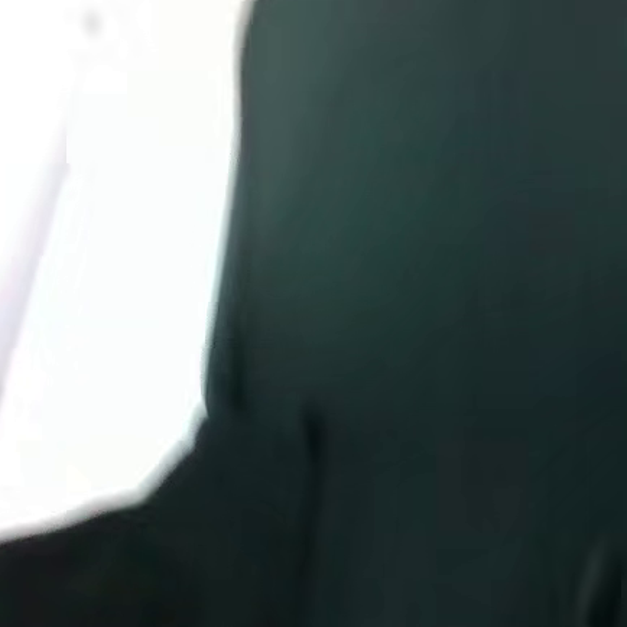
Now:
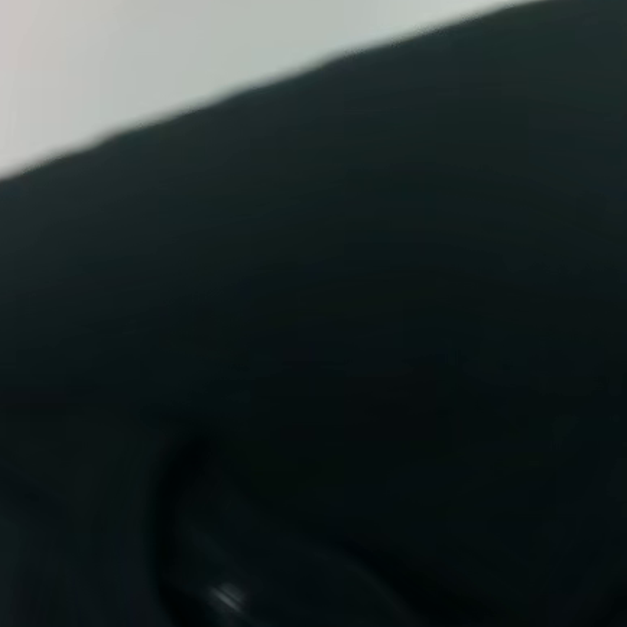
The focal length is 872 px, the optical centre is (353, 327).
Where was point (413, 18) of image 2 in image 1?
out of view
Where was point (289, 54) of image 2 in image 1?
out of view
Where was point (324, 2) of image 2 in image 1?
out of view
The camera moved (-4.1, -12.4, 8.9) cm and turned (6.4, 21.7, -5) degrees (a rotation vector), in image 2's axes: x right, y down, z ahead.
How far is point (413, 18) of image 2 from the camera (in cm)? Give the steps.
Same point in image 1: out of view, so can't triangulate
Estimated depth ≈ 50.0 cm
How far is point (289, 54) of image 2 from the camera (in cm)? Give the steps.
Same point in image 1: out of view, so can't triangulate
Estimated depth ≈ 54.1 cm
